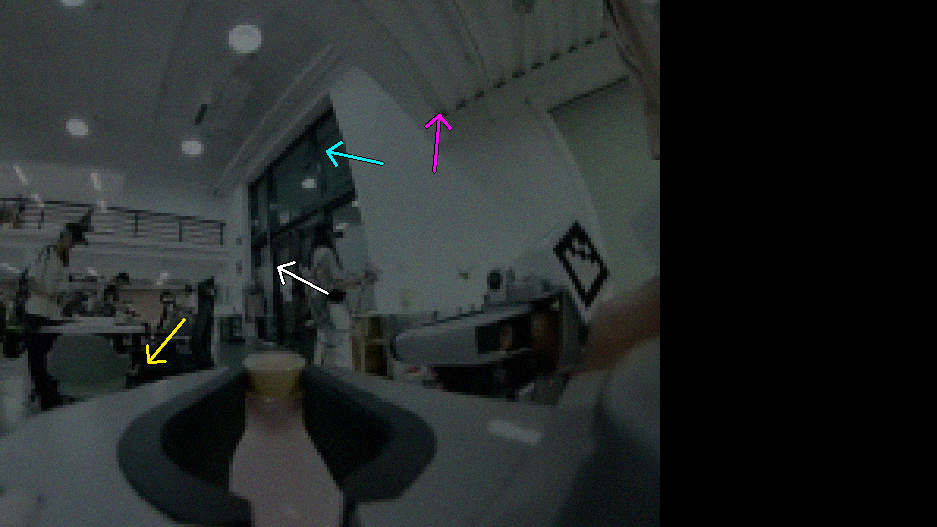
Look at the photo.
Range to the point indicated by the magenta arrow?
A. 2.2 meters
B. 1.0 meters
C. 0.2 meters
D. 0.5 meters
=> A. 2.2 meters
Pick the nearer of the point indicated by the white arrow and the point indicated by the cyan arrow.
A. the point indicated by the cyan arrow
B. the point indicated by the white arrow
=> A. the point indicated by the cyan arrow
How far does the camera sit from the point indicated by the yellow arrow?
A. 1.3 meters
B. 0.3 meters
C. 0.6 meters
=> A. 1.3 meters
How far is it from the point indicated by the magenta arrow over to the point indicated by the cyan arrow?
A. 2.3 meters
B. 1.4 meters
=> A. 2.3 meters
